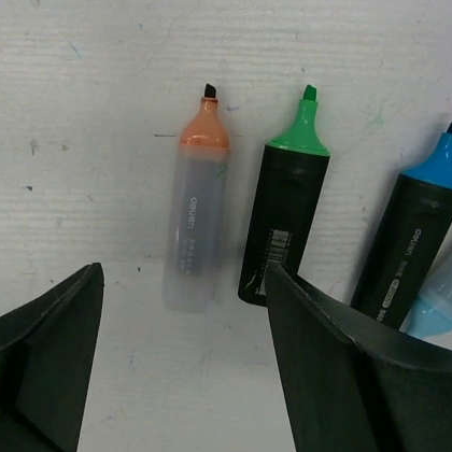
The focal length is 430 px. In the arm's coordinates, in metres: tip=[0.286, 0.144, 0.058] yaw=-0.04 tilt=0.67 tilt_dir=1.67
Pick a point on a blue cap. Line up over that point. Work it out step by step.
Blue cap: pixel (438, 169)
Going straight down, the gripper lands at: (193, 224)
Offset right in the image ≈ 0.100 m
Offset up in the image ≈ 0.026 m
Image right, in the arm's axes = (cos(yaw), sin(yaw)) = (cos(-0.04), sin(-0.04)) = (0.999, -0.040)
Image up, in the arm's axes = (-sin(yaw), cos(yaw)) = (0.040, 0.999)
Move = offset right · image right + offset up · image up = 0.100 · (0.999, -0.040) + 0.026 · (0.040, 0.999) = (0.101, 0.022) m
Target = tip + move = (0.286, 0.144) + (0.101, 0.022) = (0.387, 0.166) m
Length of the move = √(0.101² + 0.022²) = 0.103 m
Lined up before moving (within 0.02 m)? 0.103 ≥ 0.02, so no
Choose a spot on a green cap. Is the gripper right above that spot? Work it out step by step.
Green cap: pixel (301, 138)
Going straight down, the gripper lands at: (193, 224)
Offset right in the image ≈ 0.045 m
Offset up in the image ≈ 0.038 m
Image right, in the arm's axes = (cos(yaw), sin(yaw)) = (cos(-0.04), sin(-0.04)) = (0.999, -0.040)
Image up, in the arm's axes = (-sin(yaw), cos(yaw)) = (0.040, 0.999)
Move = offset right · image right + offset up · image up = 0.045 · (0.999, -0.040) + 0.038 · (0.040, 0.999) = (0.046, 0.036) m
Target = tip + move = (0.286, 0.144) + (0.046, 0.036) = (0.332, 0.180) m
Length of the move = √(0.046² + 0.036²) = 0.058 m
Lined up (within 0.02 m)? 0.058 ≥ 0.02, so no
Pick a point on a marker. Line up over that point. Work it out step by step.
Marker: pixel (428, 194)
Going straight down, the gripper lands at: (193, 224)
Offset right in the image ≈ 0.095 m
Offset up in the image ≈ 0.016 m
Image right, in the arm's axes = (cos(yaw), sin(yaw)) = (cos(-0.04), sin(-0.04)) = (0.999, -0.040)
Image up, in the arm's axes = (-sin(yaw), cos(yaw)) = (0.040, 0.999)
Move = offset right · image right + offset up · image up = 0.095 · (0.999, -0.040) + 0.016 · (0.040, 0.999) = (0.096, 0.012) m
Target = tip + move = (0.286, 0.144) + (0.096, 0.012) = (0.382, 0.156) m
Length of the move = √(0.096² + 0.012²) = 0.097 m
Lined up before moving (within 0.02 m)? 0.097 ≥ 0.02, so no
